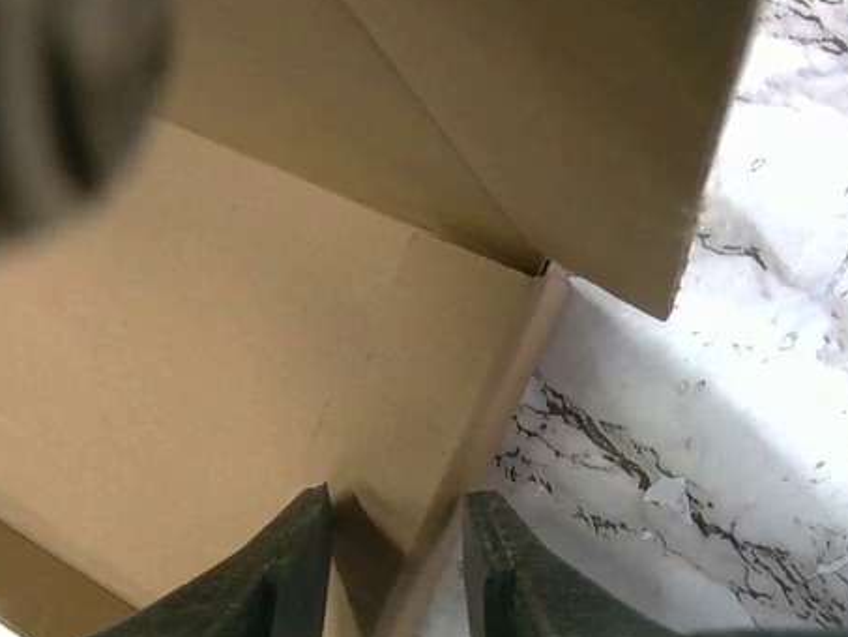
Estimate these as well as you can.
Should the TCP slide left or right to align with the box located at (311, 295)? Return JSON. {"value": "left"}
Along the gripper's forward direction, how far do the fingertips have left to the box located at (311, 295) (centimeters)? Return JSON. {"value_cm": 5.8}
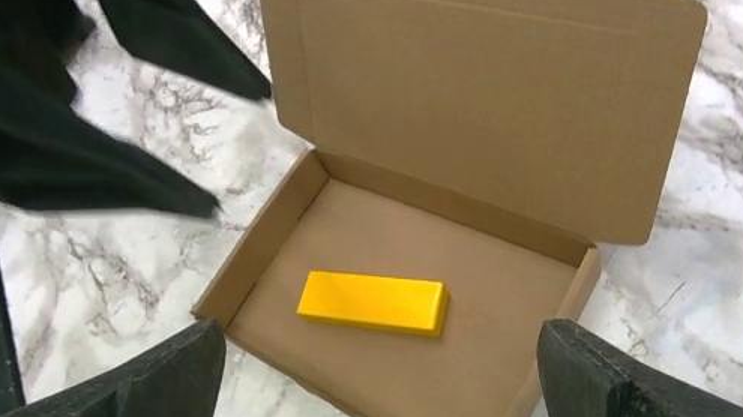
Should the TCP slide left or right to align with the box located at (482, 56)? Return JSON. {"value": "right"}
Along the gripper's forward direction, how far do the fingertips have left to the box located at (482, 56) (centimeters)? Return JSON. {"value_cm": 17.1}
